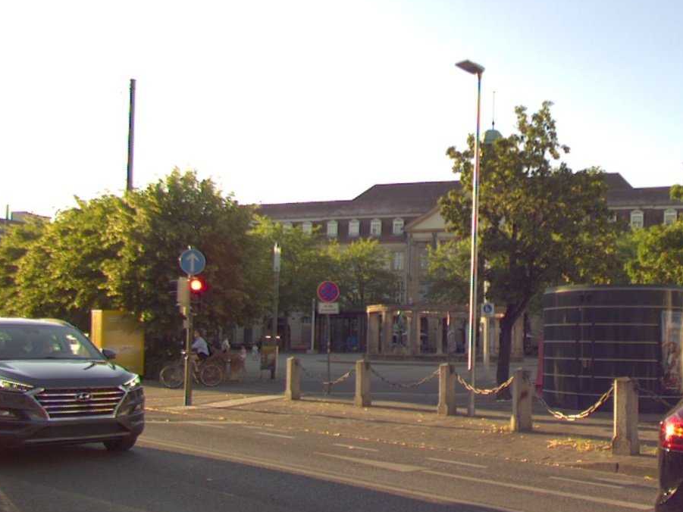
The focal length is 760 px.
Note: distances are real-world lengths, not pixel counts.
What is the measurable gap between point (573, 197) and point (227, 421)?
9656 millimetres

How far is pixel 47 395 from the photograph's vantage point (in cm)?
923

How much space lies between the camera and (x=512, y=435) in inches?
473

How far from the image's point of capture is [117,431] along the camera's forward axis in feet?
31.2

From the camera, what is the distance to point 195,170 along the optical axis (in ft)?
95.4

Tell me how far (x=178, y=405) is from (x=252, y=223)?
1116 cm

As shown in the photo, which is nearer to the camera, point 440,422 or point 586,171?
point 440,422

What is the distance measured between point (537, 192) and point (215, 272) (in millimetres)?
11911

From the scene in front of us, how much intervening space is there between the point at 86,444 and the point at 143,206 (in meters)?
19.4

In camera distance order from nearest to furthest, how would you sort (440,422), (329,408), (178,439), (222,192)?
(178,439), (440,422), (329,408), (222,192)

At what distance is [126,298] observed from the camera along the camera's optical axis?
28.2m

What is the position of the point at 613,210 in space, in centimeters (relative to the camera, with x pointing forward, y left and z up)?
(1985, -739, 123)

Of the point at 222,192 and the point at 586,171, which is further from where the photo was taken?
the point at 222,192

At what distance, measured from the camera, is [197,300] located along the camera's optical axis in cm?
1912

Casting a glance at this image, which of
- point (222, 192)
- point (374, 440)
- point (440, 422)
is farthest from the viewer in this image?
point (222, 192)

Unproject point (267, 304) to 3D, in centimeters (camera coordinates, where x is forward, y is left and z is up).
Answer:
(2925, 269, -180)

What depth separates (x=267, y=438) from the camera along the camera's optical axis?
12.0 meters

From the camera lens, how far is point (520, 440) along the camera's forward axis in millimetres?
11683

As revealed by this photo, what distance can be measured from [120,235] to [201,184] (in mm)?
3252

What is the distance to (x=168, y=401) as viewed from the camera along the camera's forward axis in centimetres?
2096

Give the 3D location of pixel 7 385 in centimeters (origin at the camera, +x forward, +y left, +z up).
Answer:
(916, 367, -143)

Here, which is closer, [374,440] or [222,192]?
[374,440]

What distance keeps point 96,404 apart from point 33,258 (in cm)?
2979
